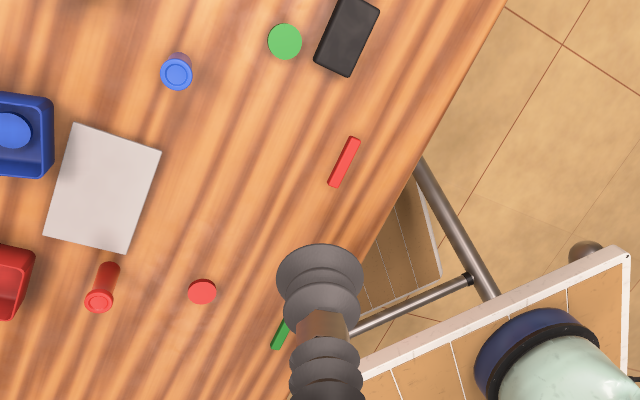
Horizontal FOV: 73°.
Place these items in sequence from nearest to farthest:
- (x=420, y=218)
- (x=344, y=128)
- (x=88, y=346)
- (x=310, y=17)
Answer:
(x=310, y=17)
(x=344, y=128)
(x=88, y=346)
(x=420, y=218)

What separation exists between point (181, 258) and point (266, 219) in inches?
5.61

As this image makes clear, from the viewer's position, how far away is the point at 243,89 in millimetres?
577

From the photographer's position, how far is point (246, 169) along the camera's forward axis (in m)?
0.626

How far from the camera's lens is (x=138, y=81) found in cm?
54.3

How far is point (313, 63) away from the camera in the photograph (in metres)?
0.585

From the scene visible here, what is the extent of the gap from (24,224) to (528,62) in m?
1.552

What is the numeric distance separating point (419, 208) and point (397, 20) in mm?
980

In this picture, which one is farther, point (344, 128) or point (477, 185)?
point (477, 185)

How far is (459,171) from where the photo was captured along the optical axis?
1.642 meters

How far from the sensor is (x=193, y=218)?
0.639 metres

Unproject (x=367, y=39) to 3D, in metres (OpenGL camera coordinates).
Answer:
(0.062, 0.211, -0.568)

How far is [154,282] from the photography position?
669 millimetres

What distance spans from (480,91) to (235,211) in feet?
3.870

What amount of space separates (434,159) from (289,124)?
1.086 m

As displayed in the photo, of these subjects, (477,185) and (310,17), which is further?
(477,185)

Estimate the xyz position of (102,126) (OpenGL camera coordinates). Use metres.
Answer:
(-0.279, 0.094, -0.555)

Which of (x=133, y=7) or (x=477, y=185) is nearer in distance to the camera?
(x=133, y=7)

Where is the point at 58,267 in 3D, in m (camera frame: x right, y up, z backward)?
(-0.376, -0.097, -0.621)

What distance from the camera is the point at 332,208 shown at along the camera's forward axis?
0.688 metres

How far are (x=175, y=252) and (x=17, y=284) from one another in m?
0.218

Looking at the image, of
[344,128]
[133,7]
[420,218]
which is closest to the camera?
[133,7]

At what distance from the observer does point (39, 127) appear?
0.535 m
